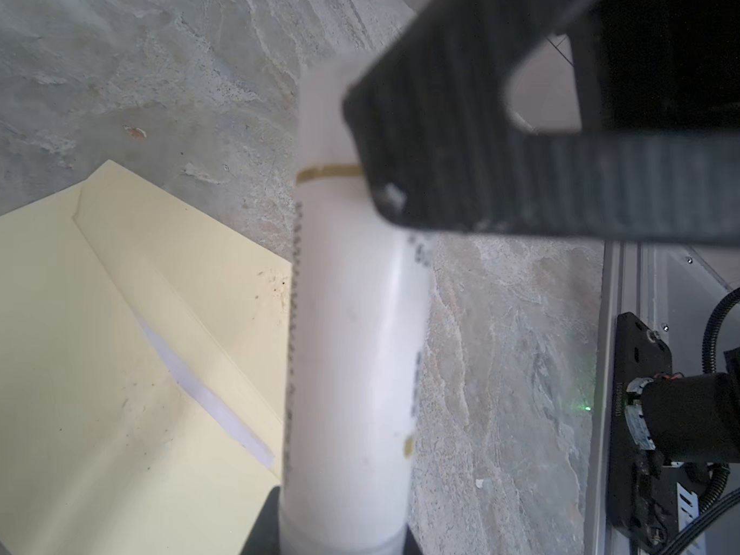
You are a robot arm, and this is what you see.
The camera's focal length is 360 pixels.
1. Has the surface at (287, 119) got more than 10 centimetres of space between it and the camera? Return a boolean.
True
